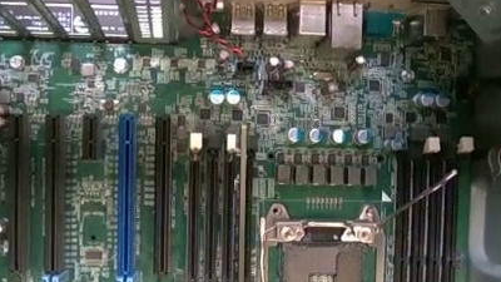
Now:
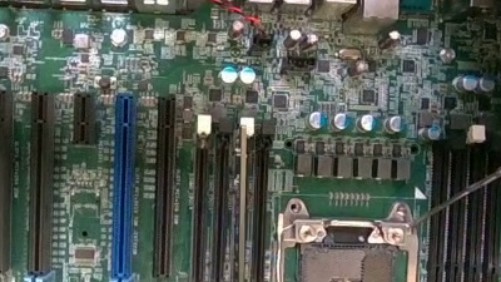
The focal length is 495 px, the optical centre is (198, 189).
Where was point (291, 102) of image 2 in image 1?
[272, 119]
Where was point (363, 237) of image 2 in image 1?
[337, 236]
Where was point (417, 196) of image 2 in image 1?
[384, 199]
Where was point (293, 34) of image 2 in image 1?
[272, 61]
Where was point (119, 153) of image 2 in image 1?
[122, 166]
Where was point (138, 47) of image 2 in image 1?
[137, 73]
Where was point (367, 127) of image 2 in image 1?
[338, 139]
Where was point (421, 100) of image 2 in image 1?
[385, 115]
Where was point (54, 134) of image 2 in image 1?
[65, 151]
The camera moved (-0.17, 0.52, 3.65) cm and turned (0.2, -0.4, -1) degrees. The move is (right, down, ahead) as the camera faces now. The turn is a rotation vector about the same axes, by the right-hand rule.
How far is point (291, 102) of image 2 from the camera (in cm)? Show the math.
Match in image 1: (272, 119)
Lens distortion: small
Without the rotation = (272, 119) rotated by (-0.2, 0.4, 1) degrees = (277, 122)
Disparity in y = 122 − 102 = 20 px
Pixels from centre = 122 − 189 = -67 px
Depth = (focal length × move down − pixels from centre × move ahead) / disparity = (495 × 0.52 − (-67) × 3.65) / 20 = (257.4 − (-244.55)) / 20 = 501.95 / 20 = 25.1 cm
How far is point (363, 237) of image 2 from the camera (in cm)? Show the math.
Match in image 1: (337, 236)
Lens distortion: small
Without the rotation = (337, 236) rotated by (-0.2, 0.4, 1) degrees = (340, 240)
Disparity in x = 340 − 363 = -23 px
Pixels from centre = 340 − 198 = 142 px
Depth = (focal length × move right − pixels from centre × move ahead) / disparity = (495 × (-0.17) − 142 × 3.65) / (-23) = (-84.15 − 518.3) / (-23) = -602.45 / (-23) = 26.2 cm
